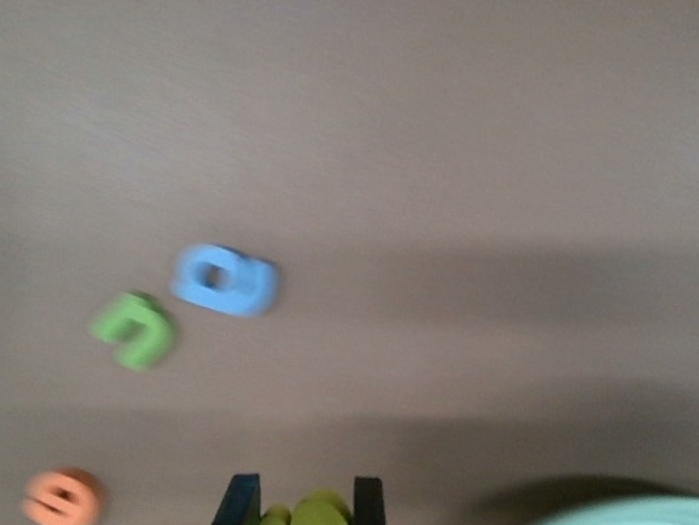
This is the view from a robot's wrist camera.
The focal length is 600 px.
How far apart, point to point, are the surface at (x=506, y=394) and the surface at (x=627, y=254)?
A: 118 mm B: 70 mm C: 42 mm D: 198 mm
-> B
Camera distance of the surface at (x=331, y=443)?
A: 116 mm B: 238 mm
-> B
Find the distance between the surface at (x=286, y=428) and the camera.
A: 2459 mm B: 238 mm C: 1129 mm D: 518 mm
-> B
What distance is the surface at (x=422, y=451) from the camera at?
A: 467 mm B: 237 mm
-> B
how far is it the surface at (x=331, y=443) to the surface at (x=645, y=375)
A: 64 mm B: 33 mm C: 249 mm D: 126 mm
-> D
What's the range from the camera to the surface at (x=506, y=394)?
A: 388 mm B: 140 mm C: 233 mm
-> C
